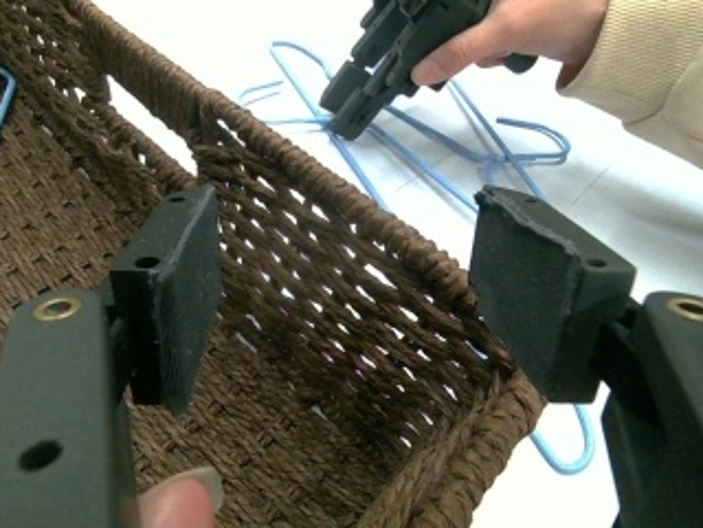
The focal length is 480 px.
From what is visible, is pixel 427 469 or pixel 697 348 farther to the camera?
pixel 427 469

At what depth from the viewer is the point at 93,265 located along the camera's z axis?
0.792 feet

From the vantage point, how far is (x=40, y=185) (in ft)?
0.876

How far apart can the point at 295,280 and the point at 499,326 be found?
9.5 centimetres

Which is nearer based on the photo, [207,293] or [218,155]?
[207,293]

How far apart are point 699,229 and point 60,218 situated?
1.457 feet

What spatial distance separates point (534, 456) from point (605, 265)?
0.184 meters

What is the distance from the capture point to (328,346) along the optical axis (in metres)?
0.189

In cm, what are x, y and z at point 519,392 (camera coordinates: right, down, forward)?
(3.8, 3.0, 11.3)

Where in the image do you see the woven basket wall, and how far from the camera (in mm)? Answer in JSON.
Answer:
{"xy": [335, 287], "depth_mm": 171}

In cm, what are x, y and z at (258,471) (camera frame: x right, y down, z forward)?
(-4.0, 8.7, 19.8)

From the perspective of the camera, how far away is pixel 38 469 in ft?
0.165

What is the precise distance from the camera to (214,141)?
183 mm

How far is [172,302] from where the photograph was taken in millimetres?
77

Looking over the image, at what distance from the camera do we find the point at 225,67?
390mm

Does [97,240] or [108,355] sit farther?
[97,240]

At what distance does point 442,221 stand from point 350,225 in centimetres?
18.5

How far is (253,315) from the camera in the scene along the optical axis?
0.224 meters
